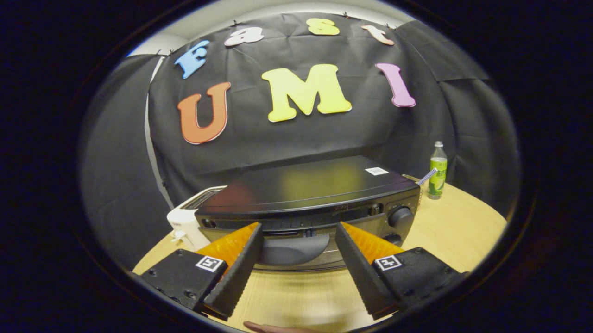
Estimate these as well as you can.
camera-to-toaster oven located at (306, 199) distance = 17.5 cm
camera-to-spot at pixel (385, 80) distance = 49.8 cm
camera-to-spot at pixel (367, 195) distance = 15.5 cm
camera-to-spot at pixel (321, 203) distance = 15.9 cm
camera-to-spot at pixel (306, 151) distance = 55.2 cm
